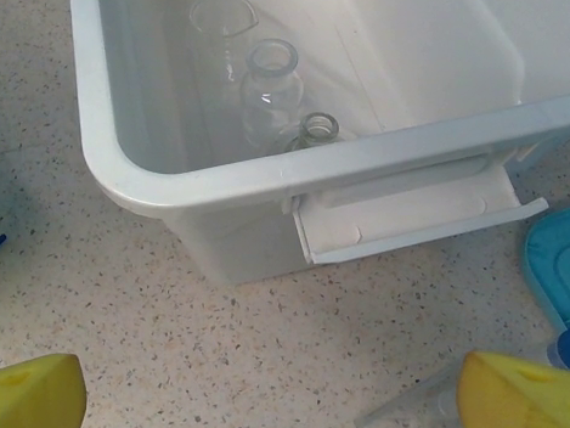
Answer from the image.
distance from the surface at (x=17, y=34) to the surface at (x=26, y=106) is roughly 0.09 metres
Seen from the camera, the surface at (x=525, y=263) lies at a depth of 0.33 metres.
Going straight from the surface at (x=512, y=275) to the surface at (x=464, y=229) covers 0.18 metres.
